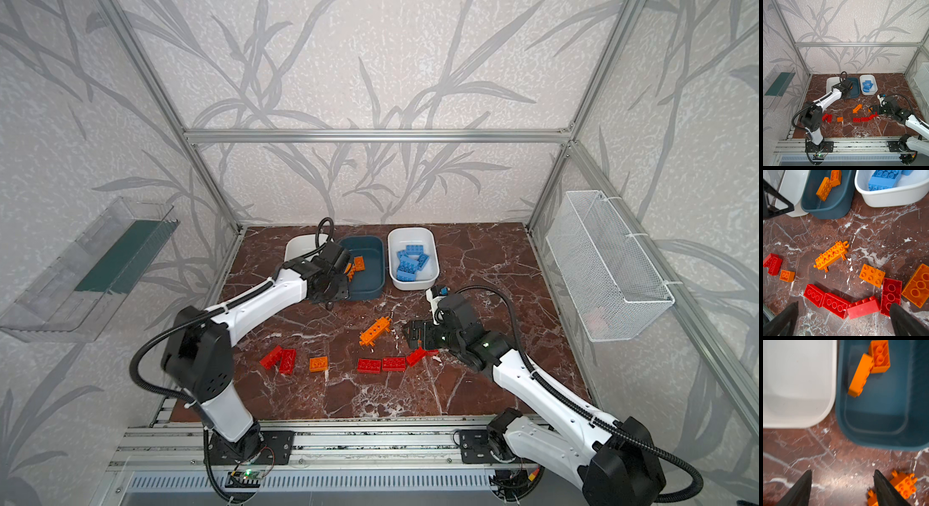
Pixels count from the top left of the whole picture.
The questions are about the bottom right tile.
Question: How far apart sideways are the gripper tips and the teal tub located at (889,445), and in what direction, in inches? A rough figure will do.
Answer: Probably 3 inches right.

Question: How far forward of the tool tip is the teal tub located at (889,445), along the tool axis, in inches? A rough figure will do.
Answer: It's 2 inches.

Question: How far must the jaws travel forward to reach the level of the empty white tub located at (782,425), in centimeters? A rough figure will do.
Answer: I'd say 6 centimeters.

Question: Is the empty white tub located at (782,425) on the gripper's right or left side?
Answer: Left, I think.

